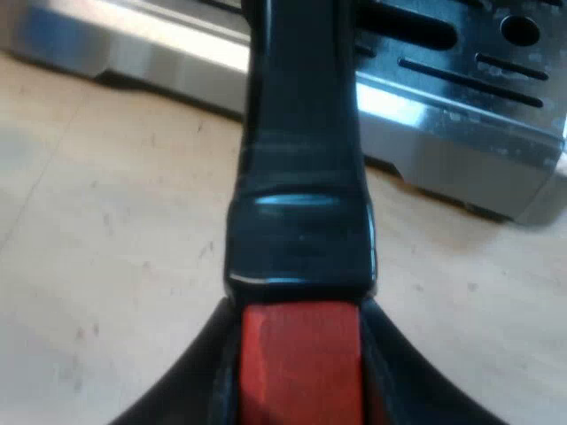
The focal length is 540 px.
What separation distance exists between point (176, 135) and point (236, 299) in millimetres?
218

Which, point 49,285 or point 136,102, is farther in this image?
point 136,102

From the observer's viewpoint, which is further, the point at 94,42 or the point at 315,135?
the point at 94,42

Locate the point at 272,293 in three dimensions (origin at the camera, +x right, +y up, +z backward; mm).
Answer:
(-3, -12, -92)

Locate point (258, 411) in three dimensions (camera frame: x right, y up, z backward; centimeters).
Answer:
(-0.5, -3.0, -8.6)

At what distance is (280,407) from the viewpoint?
0.09m

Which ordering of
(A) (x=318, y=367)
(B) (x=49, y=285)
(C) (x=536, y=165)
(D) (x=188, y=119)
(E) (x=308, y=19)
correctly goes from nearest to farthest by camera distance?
1. (A) (x=318, y=367)
2. (E) (x=308, y=19)
3. (C) (x=536, y=165)
4. (B) (x=49, y=285)
5. (D) (x=188, y=119)

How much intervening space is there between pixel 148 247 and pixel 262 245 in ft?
0.62

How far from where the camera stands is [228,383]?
0.08 m

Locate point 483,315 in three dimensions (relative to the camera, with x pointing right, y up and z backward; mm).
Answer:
(94, -46, -267)

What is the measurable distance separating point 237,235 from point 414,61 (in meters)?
0.19

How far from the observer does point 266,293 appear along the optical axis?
92 millimetres

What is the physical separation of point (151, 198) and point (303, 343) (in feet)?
0.68

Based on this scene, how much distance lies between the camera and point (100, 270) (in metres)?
0.27

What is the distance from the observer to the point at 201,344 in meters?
0.09

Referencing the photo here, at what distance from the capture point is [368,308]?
96 mm

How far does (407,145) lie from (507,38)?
7.3 centimetres

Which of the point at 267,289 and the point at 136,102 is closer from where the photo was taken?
the point at 267,289

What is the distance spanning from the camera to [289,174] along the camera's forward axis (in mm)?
100

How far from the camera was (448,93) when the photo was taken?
247 mm

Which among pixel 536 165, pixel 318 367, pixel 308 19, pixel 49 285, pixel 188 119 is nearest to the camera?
pixel 318 367

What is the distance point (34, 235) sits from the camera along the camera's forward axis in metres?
0.27

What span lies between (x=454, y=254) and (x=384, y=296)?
4.4 cm
